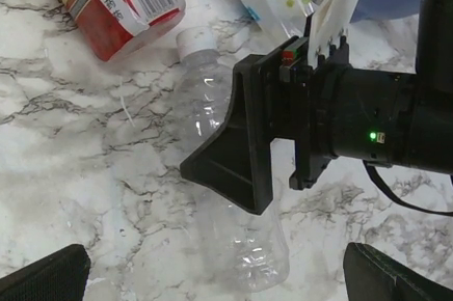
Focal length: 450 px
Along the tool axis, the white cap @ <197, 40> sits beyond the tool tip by 28.1 cm.
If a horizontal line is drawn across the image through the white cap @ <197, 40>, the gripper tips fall below it.
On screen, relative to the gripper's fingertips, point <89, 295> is lower.
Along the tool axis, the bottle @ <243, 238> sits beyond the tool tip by 15.2 cm.
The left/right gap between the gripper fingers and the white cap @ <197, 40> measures 2.5 cm to the left.
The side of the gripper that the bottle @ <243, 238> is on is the right.
